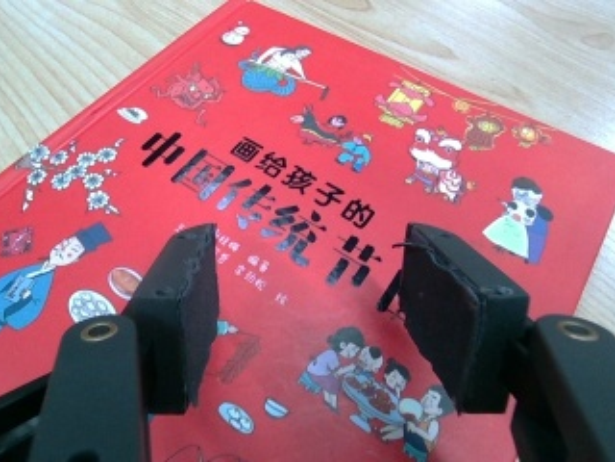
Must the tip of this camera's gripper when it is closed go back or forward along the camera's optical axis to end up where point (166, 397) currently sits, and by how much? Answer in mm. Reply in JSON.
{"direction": "back", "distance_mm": 47}

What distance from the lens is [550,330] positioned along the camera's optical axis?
62 millimetres

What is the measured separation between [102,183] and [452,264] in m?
0.115

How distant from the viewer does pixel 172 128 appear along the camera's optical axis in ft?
0.495

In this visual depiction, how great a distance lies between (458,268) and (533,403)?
0.022 metres

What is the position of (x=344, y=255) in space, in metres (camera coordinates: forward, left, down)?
(0.128, -0.011, 0.007)

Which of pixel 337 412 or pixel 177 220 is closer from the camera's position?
pixel 337 412

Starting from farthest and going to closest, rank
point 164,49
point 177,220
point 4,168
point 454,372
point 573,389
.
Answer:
point 164,49 → point 4,168 → point 177,220 → point 454,372 → point 573,389

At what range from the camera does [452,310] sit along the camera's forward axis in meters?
0.073

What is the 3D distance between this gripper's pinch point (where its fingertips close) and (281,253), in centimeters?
1.6

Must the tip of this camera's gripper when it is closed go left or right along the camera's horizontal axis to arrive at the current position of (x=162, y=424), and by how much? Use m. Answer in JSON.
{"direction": "left", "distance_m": 0.036}

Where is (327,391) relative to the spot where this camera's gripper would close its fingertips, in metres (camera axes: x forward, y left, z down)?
(-0.005, -0.005, 0.035)

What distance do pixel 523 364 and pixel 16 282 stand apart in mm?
131

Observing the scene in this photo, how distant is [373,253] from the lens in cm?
12.8

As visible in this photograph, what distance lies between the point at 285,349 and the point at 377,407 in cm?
2.7

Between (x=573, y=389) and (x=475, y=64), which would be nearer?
(x=573, y=389)

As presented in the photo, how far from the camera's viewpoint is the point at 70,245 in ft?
0.409

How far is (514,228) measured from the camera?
0.443ft

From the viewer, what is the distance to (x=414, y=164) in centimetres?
14.6

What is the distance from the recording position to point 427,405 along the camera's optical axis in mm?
108

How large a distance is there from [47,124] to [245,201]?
0.099 metres

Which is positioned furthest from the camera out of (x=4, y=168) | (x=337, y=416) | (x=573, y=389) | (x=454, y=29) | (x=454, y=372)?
(x=454, y=29)

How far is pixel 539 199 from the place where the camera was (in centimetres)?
14.1

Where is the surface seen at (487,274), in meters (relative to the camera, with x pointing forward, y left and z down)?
(0.071, -0.029, 0.007)

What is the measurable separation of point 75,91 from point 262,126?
9.0cm

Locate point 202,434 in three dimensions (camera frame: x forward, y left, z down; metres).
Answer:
(0.101, 0.026, 0.050)
